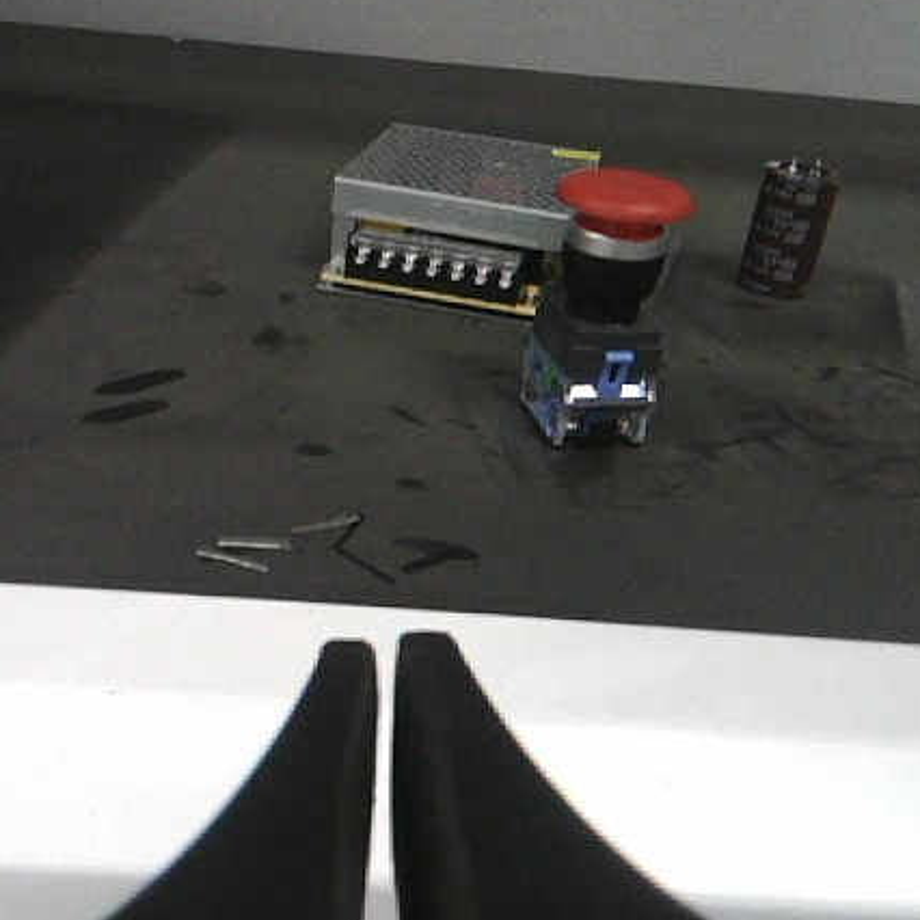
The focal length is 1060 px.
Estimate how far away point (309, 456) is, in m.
0.31
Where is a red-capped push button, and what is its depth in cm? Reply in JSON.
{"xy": [620, 201], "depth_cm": 29.4}
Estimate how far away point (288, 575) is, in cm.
25.9
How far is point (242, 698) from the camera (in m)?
0.19
